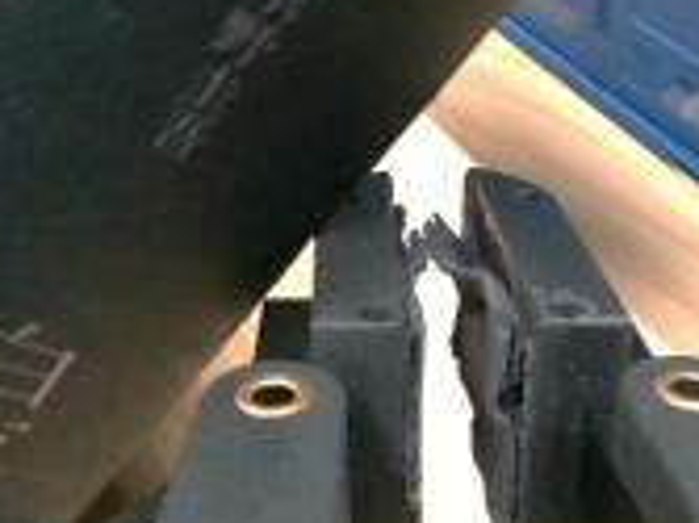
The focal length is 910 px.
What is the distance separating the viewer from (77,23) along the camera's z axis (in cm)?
7.3

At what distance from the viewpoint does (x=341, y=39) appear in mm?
90

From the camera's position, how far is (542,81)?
10.32 inches

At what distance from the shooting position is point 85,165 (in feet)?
0.277

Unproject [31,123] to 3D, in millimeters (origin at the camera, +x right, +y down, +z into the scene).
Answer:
(-28, -12, 78)

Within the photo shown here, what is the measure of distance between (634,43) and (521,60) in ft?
0.158

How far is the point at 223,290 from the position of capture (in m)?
0.106

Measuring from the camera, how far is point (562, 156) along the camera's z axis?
0.240 meters

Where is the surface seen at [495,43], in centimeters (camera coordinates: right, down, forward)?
(4.5, -6.8, 27.7)

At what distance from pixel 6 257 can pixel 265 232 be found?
2.7cm

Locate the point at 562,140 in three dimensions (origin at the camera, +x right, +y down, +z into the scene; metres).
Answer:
(0.058, -0.033, 0.245)

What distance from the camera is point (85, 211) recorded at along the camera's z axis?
8.9 centimetres

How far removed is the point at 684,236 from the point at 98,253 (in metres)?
0.162

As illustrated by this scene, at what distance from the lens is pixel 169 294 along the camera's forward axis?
10.7 centimetres

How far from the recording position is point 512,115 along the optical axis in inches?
10.02
